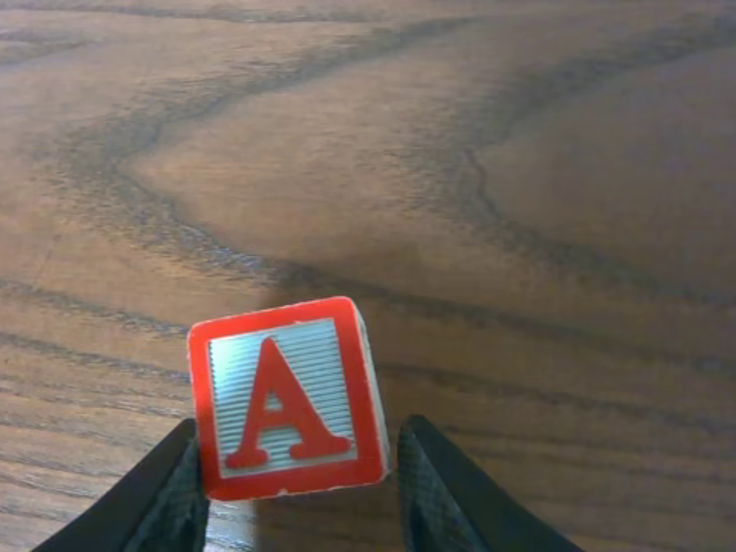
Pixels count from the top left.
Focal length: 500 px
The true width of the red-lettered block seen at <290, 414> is 1.2 inches.
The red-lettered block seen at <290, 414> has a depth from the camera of 3.3 inches.
